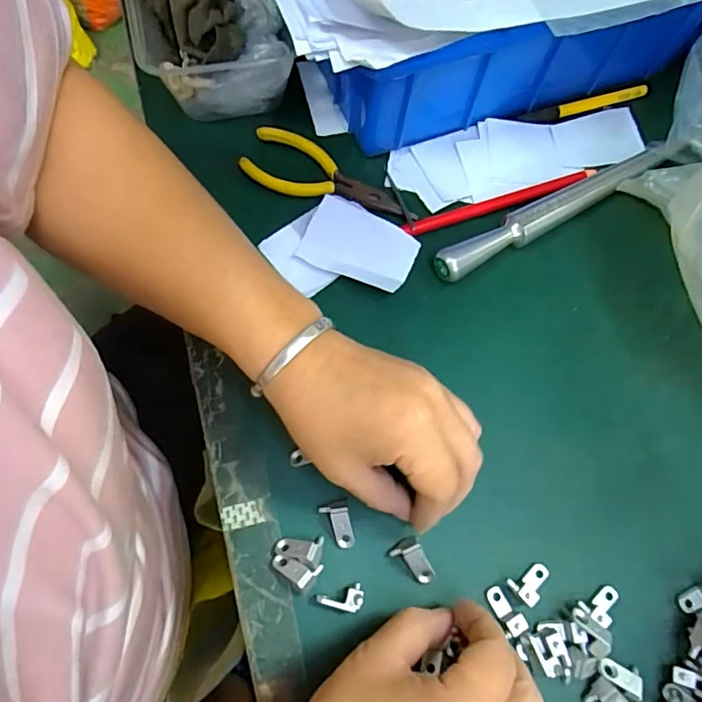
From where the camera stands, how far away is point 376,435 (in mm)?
225

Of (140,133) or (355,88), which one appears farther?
(355,88)

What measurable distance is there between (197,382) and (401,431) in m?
0.14

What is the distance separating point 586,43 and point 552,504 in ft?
1.01

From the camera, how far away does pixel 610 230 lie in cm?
36.7

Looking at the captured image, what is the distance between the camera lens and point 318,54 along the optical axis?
0.28m

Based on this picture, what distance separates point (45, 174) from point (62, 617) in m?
0.19

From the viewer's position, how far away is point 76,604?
197 mm

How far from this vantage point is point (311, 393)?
233 millimetres

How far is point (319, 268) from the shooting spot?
0.33 m

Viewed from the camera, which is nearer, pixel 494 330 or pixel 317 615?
pixel 317 615

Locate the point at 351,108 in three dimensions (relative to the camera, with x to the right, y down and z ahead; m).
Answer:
(0.000, -0.181, 0.376)

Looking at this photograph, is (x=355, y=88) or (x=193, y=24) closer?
(x=193, y=24)

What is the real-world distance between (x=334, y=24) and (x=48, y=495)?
26.2 centimetres

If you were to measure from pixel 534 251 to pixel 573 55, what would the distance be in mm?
139

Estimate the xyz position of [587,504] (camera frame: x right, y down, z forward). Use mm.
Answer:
(139, 91, 299)

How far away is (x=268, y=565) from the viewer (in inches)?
10.75

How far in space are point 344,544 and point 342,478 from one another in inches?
2.08

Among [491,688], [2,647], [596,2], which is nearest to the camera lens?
[2,647]

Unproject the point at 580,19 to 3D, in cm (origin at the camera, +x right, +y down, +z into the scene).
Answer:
(13.3, -19.2, 29.2)

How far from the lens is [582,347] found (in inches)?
12.96

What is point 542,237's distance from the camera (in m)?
0.35

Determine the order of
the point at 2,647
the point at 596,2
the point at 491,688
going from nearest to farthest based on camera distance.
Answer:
the point at 2,647
the point at 491,688
the point at 596,2
